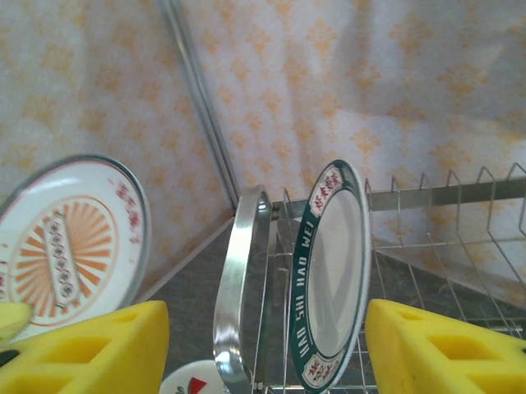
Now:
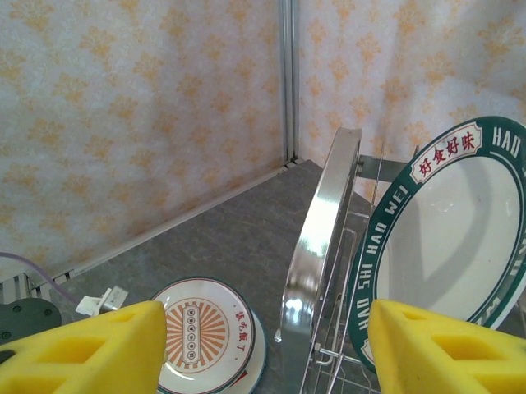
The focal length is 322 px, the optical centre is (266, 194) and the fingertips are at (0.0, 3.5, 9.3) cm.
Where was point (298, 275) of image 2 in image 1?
[222, 328]
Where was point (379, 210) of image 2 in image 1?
[298, 246]
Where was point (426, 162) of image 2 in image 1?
[317, 199]
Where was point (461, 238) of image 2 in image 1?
[346, 259]
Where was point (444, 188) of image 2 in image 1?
[332, 218]
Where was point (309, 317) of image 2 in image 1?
[239, 363]
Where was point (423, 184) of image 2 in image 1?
[321, 217]
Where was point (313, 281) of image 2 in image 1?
[233, 328]
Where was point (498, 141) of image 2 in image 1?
[347, 178]
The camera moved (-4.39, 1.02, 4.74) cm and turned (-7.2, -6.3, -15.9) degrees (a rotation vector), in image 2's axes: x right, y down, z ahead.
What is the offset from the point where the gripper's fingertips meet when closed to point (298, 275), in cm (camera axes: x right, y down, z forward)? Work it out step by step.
Match in image 1: (222, 328)
Lens distortion: small
With the camera's turn undone = (222, 328) rotated by (7.2, 6.3, 15.9) degrees = (231, 270)
Shift in x = 231 - 298 = -67 px
Pixels from centre = 231 - 266 = -35 px
Depth = (focal length * move right - pixels from centre * move ahead) / shift = (322 * (-4.39) - (-35) * 4.74) / (-67) = (-1413.58 - (-165.9)) / (-67) = -1247.68 / (-67) = 18.6 cm
Right of the camera = (x - centre x) * depth / focal length = (298 - 266) * 18.6 / 322 = 1.8 cm
Down from the camera = (y - centre y) * depth / focal length = (275 - 194) * 18.6 / 322 = 4.7 cm
Offset = (right, down, depth) - fingertips = (1.8, 4.7, 18.6) - (0.0, 3.5, 9.3) = (1.8, 1.2, 9.3) cm
Between the fingers? no
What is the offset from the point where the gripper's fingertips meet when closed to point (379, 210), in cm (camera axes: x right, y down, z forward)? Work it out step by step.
Match in image 1: (298, 246)
Lens distortion: small
With the camera's turn undone = (298, 246) rotated by (7.2, 6.3, 15.9) degrees = (323, 218)
Shift in x = 323 - 379 = -56 px
Pixels from centre = 323 - 266 = 57 px
Depth = (focal length * move right - pixels from centre * move ahead) / shift = (322 * (-4.39) - 57 * 4.74) / (-56) = (-1413.58 - 270.18) / (-56) = -1683.76 / (-56) = 30.1 cm
Right of the camera = (x - centre x) * depth / focal length = (379 - 266) * 30.1 / 322 = 10.6 cm
Down from the camera = (y - centre y) * depth / focal length = (210 - 194) * 30.1 / 322 = 1.5 cm
Offset = (right, down, depth) - fingertips = (10.6, 1.5, 30.1) - (0.0, 3.5, 9.3) = (10.6, -2.0, 20.8) cm
Between the fingers? no
